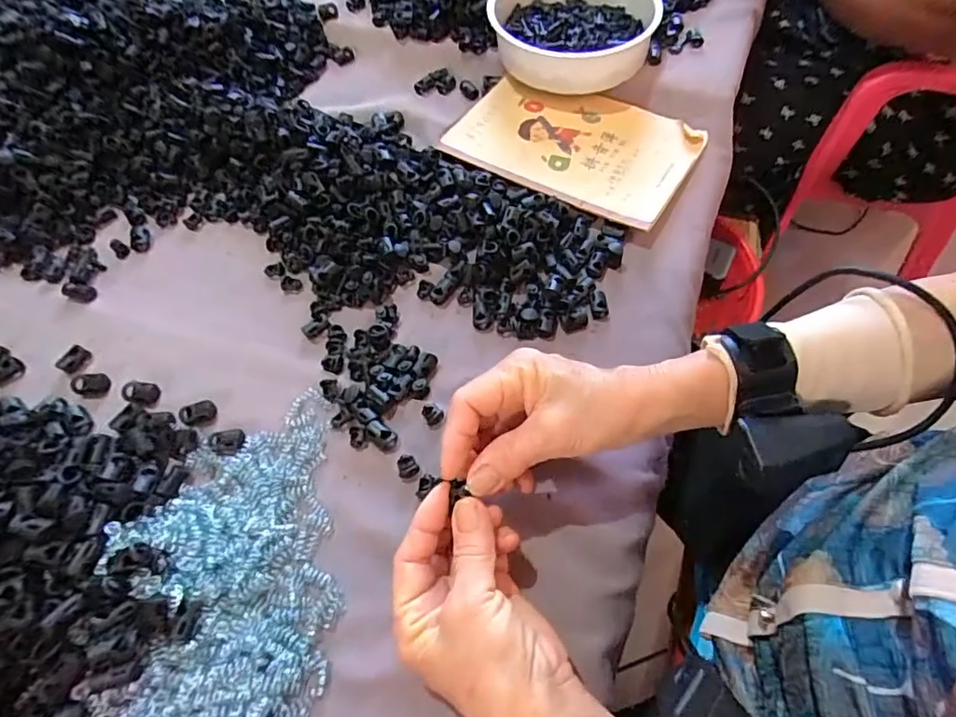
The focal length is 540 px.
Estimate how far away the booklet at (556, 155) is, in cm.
49.0
